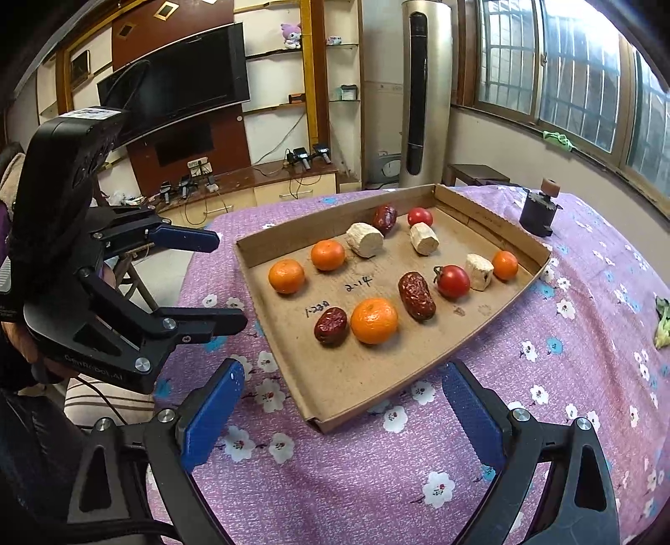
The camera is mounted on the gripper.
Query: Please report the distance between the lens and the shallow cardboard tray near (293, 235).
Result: ~287 mm
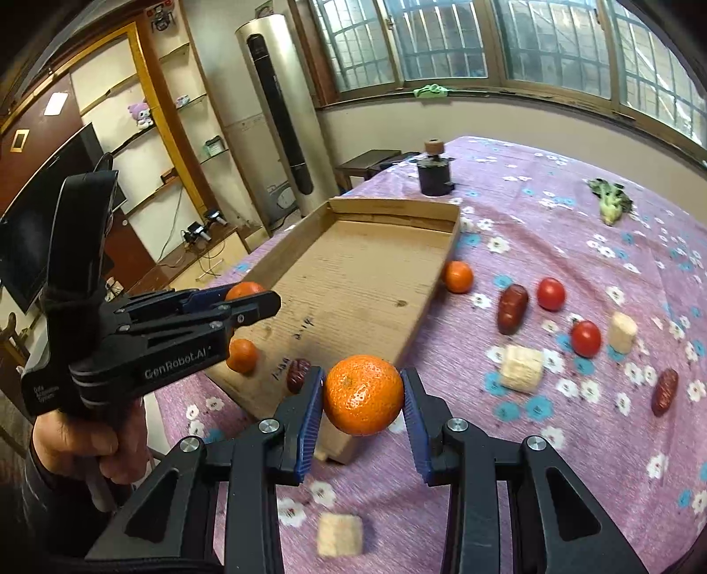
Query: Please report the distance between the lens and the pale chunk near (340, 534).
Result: ~121 mm
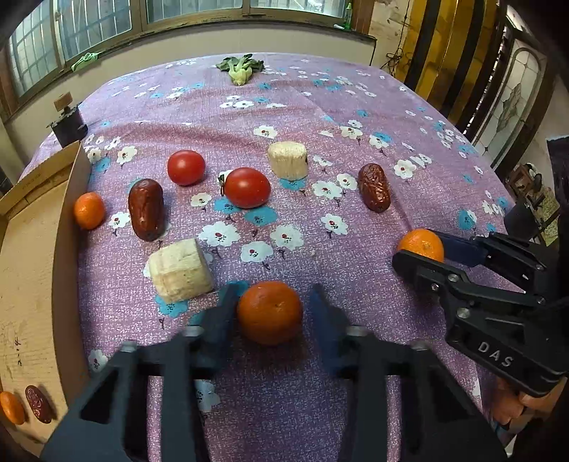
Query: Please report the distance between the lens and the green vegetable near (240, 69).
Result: ~304 mm
